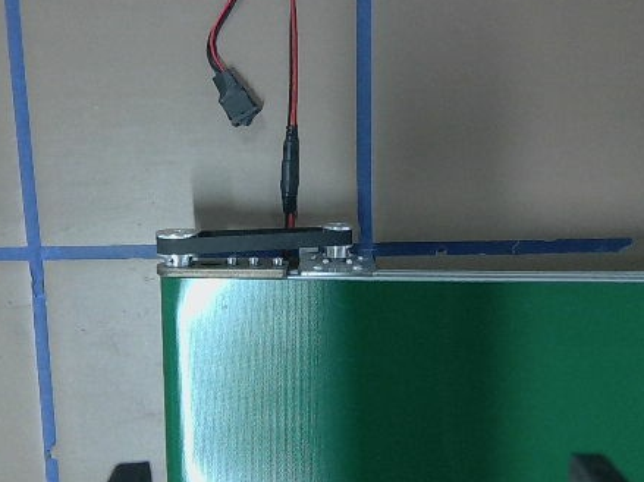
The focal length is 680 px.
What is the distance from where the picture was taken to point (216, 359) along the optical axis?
422mm

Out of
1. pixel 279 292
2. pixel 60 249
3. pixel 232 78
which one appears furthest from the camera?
pixel 60 249

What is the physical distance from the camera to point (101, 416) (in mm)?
507

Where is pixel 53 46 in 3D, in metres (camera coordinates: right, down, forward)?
(-0.184, -0.134, 0.460)

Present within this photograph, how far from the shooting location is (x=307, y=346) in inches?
16.53

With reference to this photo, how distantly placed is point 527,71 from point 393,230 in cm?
14.0

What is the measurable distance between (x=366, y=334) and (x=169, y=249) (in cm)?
13.1

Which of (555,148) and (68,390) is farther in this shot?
(68,390)

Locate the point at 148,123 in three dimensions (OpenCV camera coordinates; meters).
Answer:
(-0.120, -0.082, 0.468)

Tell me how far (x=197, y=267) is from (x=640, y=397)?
0.284m

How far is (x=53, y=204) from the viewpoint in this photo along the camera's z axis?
479mm

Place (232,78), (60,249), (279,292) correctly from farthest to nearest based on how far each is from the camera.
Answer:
1. (60,249)
2. (232,78)
3. (279,292)

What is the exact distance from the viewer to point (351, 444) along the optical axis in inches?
16.93

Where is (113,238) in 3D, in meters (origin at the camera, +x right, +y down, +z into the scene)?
(-0.149, -0.002, 0.483)

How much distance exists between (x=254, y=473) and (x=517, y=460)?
165 mm

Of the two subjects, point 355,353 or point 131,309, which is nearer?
point 355,353

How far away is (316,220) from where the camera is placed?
1.572 ft

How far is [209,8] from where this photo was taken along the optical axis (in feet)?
1.492

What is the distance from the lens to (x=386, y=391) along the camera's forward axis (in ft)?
1.393

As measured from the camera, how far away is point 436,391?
0.424 m

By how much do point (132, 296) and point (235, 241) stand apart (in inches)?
4.59

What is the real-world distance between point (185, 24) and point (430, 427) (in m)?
0.310

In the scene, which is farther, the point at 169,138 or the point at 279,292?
the point at 169,138
